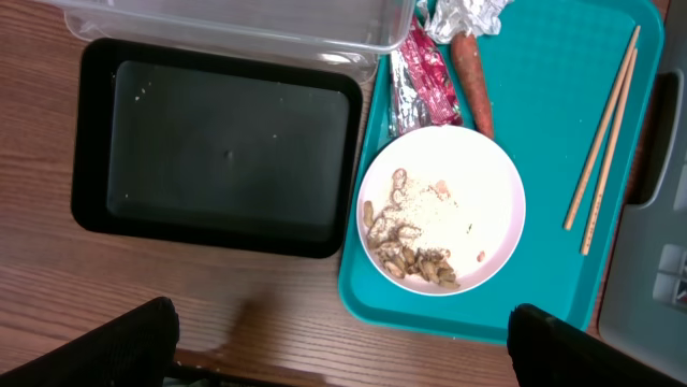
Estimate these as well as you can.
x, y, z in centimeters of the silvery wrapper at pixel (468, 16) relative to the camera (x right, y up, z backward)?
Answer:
(12.5, 17.9, -34.9)
